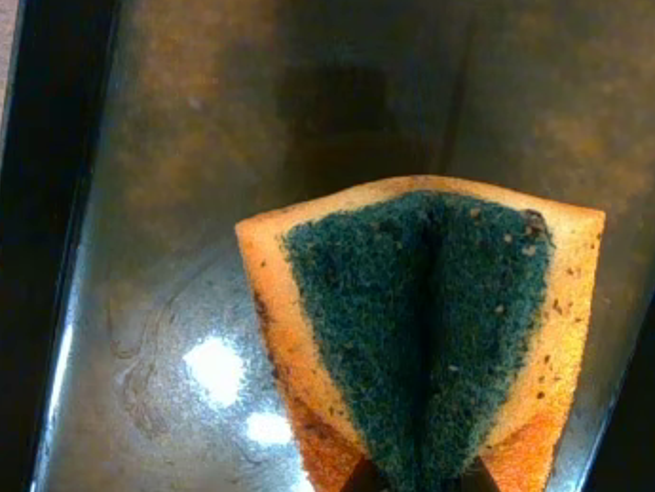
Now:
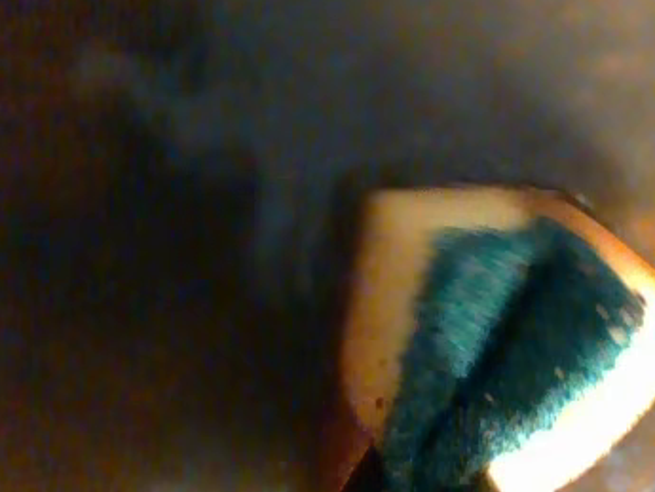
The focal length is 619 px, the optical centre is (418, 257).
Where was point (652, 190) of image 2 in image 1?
[562, 99]
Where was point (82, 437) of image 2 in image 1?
[233, 156]
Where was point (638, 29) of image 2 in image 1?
out of view
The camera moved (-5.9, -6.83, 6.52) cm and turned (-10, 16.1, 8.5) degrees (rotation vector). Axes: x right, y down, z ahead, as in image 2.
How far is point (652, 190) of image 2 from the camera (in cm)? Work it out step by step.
Match in image 1: (562, 99)
Lens distortion: small
Corrected for the turn = (562, 99) rotated by (10, -16.1, -8.5) degrees = (355, -26)
Shift in x = 355 - 652 = -297 px
Pixels from centre = 355 - 418 = -63 px
Depth = (focal length × move right - pixels from centre × move ahead) / shift = (619 × (-5.9) - (-63) × 6.52) / (-297) = (-3652.1 - (-410.76)) / (-297) = -3241.34 / (-297) = 10.9 cm
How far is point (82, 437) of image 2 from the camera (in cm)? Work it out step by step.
Match in image 1: (233, 156)
Lens distortion: small
Corrected for the turn = (233, 156) rotated by (10, -16.1, -8.5) degrees = (-20, 66)
Shift in y = 66 - 437 = -371 px
Pixels from centre = 66 - 257 = -191 px
Depth = (focal length × move down - pixels from centre × move ahead) / shift = (619 × (-6.83) - (-191) × 6.52) / (-371) = (-4227.77 - (-1245.32)) / (-371) = -2982.45 / (-371) = 8.0 cm
